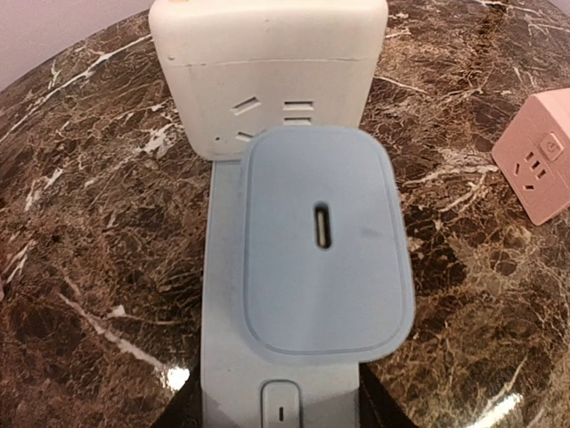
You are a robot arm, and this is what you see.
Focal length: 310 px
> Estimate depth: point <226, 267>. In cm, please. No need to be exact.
9
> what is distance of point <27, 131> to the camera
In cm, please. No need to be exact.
22
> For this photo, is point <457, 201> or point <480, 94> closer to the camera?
point <457, 201>
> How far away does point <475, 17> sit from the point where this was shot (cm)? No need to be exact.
25
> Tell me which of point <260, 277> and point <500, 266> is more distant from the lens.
point <500, 266>
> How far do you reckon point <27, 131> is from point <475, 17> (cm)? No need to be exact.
50
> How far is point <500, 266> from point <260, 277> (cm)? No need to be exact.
14
